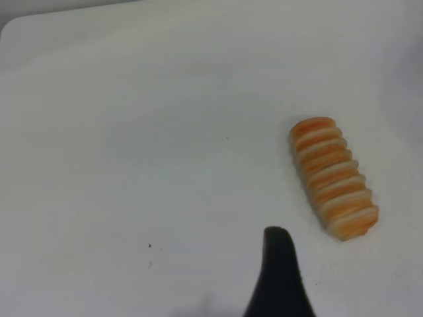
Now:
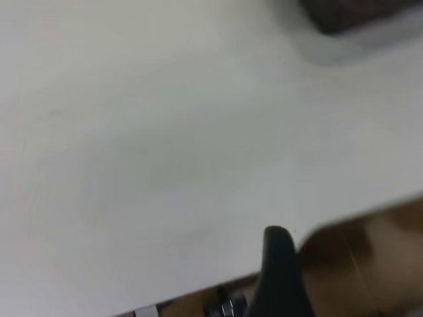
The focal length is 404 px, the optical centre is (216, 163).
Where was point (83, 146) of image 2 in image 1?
[167, 287]
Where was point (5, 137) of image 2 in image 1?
[97, 263]
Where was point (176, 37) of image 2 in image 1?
[271, 186]
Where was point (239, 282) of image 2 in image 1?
out of view
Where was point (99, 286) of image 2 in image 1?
out of view
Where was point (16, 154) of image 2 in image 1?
[104, 284]
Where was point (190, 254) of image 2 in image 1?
out of view
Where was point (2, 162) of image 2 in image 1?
[90, 289]
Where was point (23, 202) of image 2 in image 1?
out of view
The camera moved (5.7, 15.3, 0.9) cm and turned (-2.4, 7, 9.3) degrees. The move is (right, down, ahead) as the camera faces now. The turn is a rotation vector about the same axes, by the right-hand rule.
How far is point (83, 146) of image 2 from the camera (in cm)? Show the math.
Same point in image 1: (167, 287)
Lens distortion: small
Without the rotation = (167, 287) rotated by (2.4, -7, -9.3) degrees = (137, 281)
Shift in y = 281 − 146 = 135 px
Pixels from centre = 281 − 163 = 118 px
Depth = (focal length × move down − pixels from centre × move ahead) / shift = (404 × 15.3 − 118 × 0.9) / 135 = (6181.2 − 106.2) / 135 = 6075 / 135 = 45.0 cm
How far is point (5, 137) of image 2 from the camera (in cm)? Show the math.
Same point in image 1: (97, 263)
Lens distortion: small
Without the rotation = (97, 263) rotated by (2.4, -7, -9.3) degrees = (60, 272)
Shift in y = 272 − 137 = 135 px
Pixels from centre = 272 − 163 = 109 px
Depth = (focal length × move down − pixels from centre × move ahead) / shift = (404 × 15.3 − 109 × 0.9) / 135 = (6181.2 − 98.1) / 135 = 6083.1 / 135 = 45.1 cm
